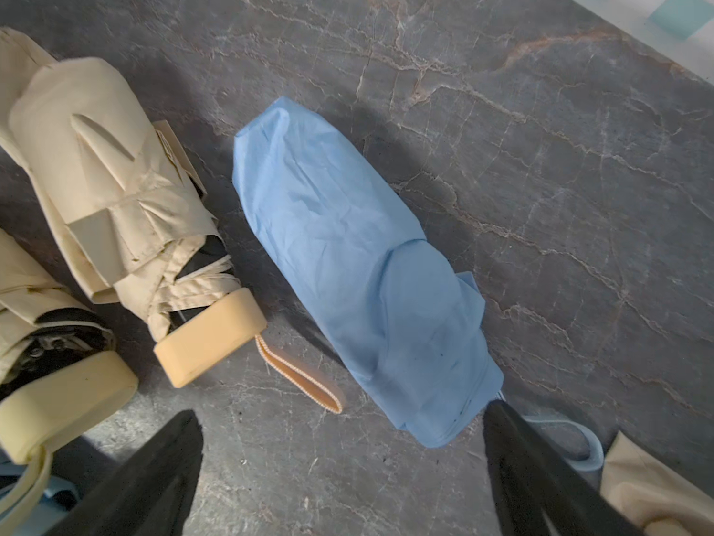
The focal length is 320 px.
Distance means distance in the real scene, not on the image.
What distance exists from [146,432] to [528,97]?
31.0 cm

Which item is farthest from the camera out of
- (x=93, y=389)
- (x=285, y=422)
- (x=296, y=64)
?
(x=296, y=64)

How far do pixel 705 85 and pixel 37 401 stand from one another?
1.363 ft

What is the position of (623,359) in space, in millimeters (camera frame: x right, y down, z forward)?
(154, 49, 201)

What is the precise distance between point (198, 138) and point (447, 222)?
0.565 ft

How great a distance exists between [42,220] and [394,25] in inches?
10.54

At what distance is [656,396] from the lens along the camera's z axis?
200 millimetres

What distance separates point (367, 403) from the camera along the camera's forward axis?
19.2 centimetres

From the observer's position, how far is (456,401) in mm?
157

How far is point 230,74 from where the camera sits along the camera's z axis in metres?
0.211

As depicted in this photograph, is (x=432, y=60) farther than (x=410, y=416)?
Yes

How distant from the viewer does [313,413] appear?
0.623 feet

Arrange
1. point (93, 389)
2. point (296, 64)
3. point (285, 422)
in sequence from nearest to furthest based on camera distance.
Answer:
1. point (93, 389)
2. point (285, 422)
3. point (296, 64)

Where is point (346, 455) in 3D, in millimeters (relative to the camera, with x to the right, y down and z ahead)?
(-7, 100, 188)

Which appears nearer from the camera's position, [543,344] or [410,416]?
[410,416]

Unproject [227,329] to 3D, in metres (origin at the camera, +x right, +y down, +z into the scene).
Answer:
(-0.066, 0.029, 0.158)

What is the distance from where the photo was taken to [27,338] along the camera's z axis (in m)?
0.135

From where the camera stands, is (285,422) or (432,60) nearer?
(285,422)

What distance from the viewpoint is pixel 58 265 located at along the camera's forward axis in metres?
0.191

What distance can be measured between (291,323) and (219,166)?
0.107 m

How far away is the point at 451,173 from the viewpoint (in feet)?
0.687

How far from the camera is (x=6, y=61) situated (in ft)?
0.571

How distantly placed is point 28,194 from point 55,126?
3.26 inches
